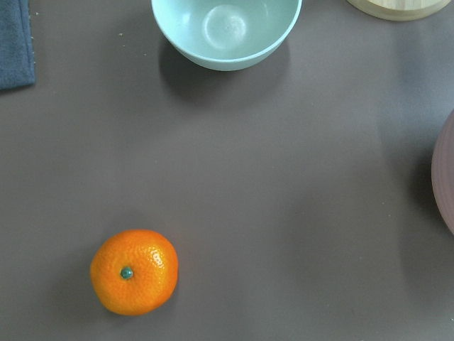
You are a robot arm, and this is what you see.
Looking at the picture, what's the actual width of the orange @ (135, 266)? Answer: Around 7.0 cm.
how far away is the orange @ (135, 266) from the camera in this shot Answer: Around 26.1 cm.
